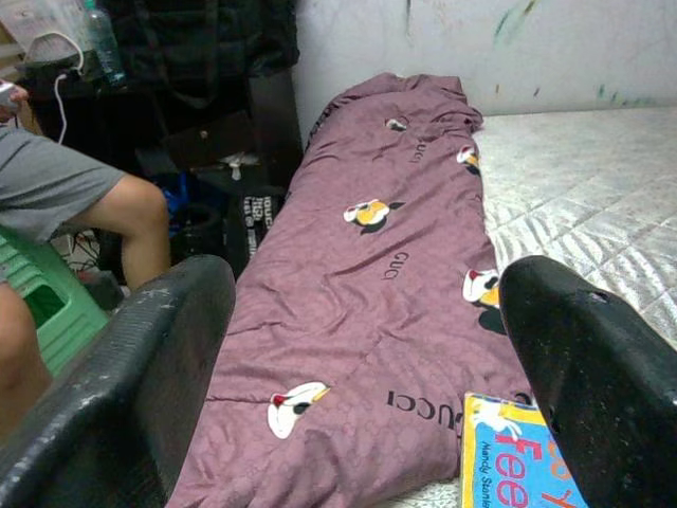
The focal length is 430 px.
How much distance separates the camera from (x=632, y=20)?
118.1 centimetres

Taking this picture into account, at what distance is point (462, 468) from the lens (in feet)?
1.292

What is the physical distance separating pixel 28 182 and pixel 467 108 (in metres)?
1.088

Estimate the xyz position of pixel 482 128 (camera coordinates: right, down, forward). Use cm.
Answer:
(42.0, -37.1, 126.1)

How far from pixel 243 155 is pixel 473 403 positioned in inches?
38.32

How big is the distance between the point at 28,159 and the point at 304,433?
0.819 metres

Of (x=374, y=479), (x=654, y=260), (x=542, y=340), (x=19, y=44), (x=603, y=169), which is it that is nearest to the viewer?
(x=542, y=340)

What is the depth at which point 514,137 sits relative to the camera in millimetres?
1177

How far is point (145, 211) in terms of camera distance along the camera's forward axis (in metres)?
0.933

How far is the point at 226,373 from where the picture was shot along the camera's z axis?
1.767ft

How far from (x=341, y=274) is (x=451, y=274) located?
172 millimetres

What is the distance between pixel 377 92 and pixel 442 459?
1.131 metres

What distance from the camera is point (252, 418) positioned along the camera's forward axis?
0.480 meters

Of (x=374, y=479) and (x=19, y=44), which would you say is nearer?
(x=374, y=479)

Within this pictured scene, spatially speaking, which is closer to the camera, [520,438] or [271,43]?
[520,438]

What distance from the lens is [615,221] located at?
30.24 inches

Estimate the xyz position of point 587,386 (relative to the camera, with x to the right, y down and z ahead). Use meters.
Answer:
(0.040, 0.021, 0.068)

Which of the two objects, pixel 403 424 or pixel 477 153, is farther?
pixel 477 153

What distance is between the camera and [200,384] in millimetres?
83

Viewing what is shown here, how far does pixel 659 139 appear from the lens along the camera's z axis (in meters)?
1.062

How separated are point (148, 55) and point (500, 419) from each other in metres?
1.117

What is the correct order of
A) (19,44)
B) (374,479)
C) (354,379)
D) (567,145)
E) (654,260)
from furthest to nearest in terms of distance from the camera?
1. (19,44)
2. (567,145)
3. (654,260)
4. (354,379)
5. (374,479)

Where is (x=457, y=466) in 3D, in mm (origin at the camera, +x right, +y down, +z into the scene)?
(112, 203, 410)
